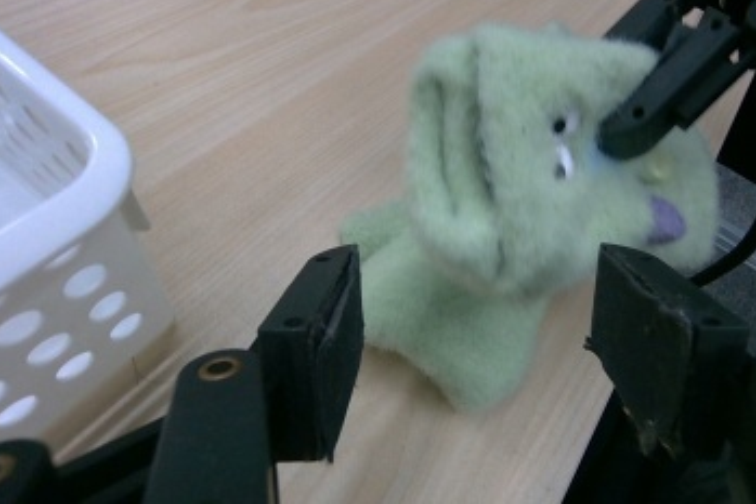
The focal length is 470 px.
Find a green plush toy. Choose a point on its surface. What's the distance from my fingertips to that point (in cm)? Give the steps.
Where the fingertips would meet: at (482, 275), depth ≈ 11.4 cm
Green plush toy: at (475, 247), depth ≈ 11.3 cm
Forward = object depth - fingertip depth = 11.3 - 11.4 = -0.1 cm
Right of the fingertips ≈ -0.2 cm
Down from the fingertips ≈ -0.7 cm
Straight-line distance = sqrt(forward^2 + right^2 + down^2) = sqrt((-0.1)^2 + (-0.2)^2 + (-0.7)^2) = 0.7 cm
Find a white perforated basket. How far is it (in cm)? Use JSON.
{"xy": [76, 308], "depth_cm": 11.0}
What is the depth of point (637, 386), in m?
0.083
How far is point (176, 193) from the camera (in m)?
0.184
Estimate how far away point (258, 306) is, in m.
0.168
